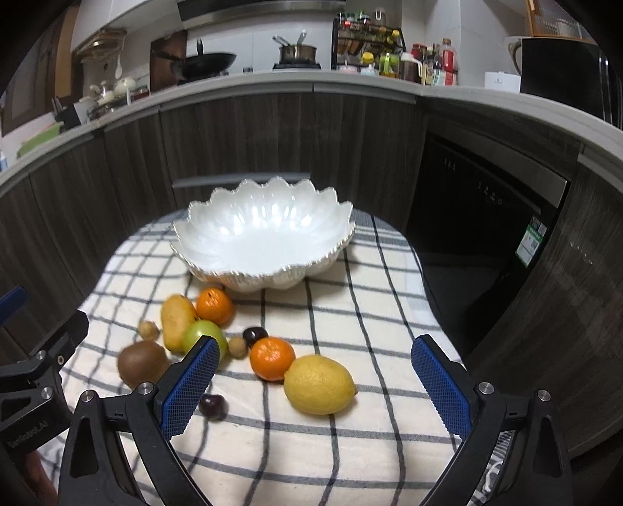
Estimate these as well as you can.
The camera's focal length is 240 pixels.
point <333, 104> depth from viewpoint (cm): 67
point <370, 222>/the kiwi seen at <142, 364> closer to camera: kiwi seen at <142, 364>
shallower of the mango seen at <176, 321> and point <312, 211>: mango seen at <176, 321>
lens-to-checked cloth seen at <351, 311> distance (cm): 30
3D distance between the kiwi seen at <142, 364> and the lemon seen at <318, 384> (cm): 17
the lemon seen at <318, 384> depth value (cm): 18
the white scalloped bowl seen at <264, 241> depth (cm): 41
